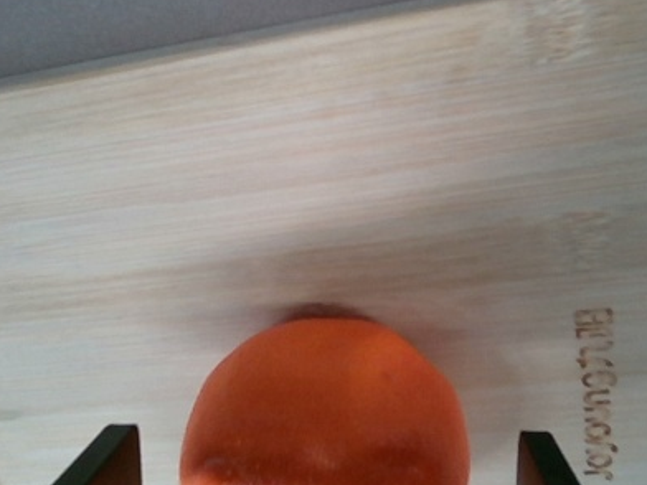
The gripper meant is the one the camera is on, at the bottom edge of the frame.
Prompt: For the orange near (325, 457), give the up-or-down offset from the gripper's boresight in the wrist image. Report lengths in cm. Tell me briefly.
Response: Looks like 1.4 centimetres up.

